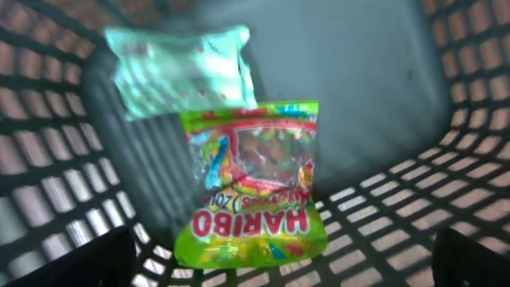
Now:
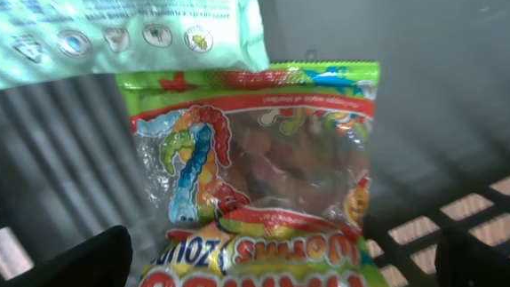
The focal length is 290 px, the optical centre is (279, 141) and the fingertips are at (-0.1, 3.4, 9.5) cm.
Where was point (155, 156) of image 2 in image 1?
[199, 154]
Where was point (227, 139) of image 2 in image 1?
[236, 143]
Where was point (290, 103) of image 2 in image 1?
[268, 125]
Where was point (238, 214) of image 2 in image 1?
[242, 182]
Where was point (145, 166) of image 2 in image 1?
[193, 160]
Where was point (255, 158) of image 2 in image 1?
[250, 152]
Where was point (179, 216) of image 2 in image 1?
[211, 185]
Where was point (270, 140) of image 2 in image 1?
[258, 143]
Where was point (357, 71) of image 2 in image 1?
[306, 107]
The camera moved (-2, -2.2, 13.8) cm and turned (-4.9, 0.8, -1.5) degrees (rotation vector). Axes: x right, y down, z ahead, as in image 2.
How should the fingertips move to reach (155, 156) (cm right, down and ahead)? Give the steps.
Same point in image 1: (199, 154)
Lens distortion: small
Without the rotation = (199, 154) rotated by (4.9, -0.8, 1.5) degrees = (195, 127)
Shift in x = 195 − 155 = 40 px
Pixels from centre = 195 − 279 = -84 px
Depth = (focal length × move right − pixels from centre × move ahead) ÷ shift = (290 × (-2) − (-84) × 13.8) ÷ 40 = (-580 − (-1159.2)) ÷ 40 = 579.2 ÷ 40 = 14.5 cm
Right of the camera = (x − centre x) × depth ÷ focal length = (155 − 279) × 14.5 ÷ 290 = -6.2 cm
Down from the camera = (y − centre y) × depth ÷ focal length = (156 − 141) × 14.5 ÷ 290 = 0.8 cm
From the fingertips = (right, down, depth) − fingertips = (-6.2, 0.8, 14.5) − (-0.1, 3.4, 9.5) = (-6.1, -2.6, 5.0) cm
Between the fingers? no
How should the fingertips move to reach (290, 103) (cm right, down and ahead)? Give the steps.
Same point in image 1: (268, 125)
Lens distortion: small
Without the rotation = (268, 125) rotated by (4.9, -0.8, 1.5) degrees = (265, 100)
Shift in x = 265 − 290 = -25 px
Pixels from centre = 265 − 279 = -14 px
Depth = (focal length × move right − pixels from centre × move ahead) ÷ shift = (290 × (-2) − (-14) × 13.8) ÷ (-25) = (-580 − (-193.2)) ÷ (-25) = -386.8 ÷ (-25) = 15.5 cm
Right of the camera = (x − centre x) × depth ÷ focal length = (290 − 279) × 15.5 ÷ 290 = 0.6 cm
Down from the camera = (y − centre y) × depth ÷ focal length = (103 − 141) × 15.5 ÷ 290 = -2.0 cm
From the fingertips = (right, down, depth) − fingertips = (0.6, -2.0, 15.5) − (-0.1, 3.4, 9.5) = (0.7, -5.4, 6.0) cm
Between the fingers? no
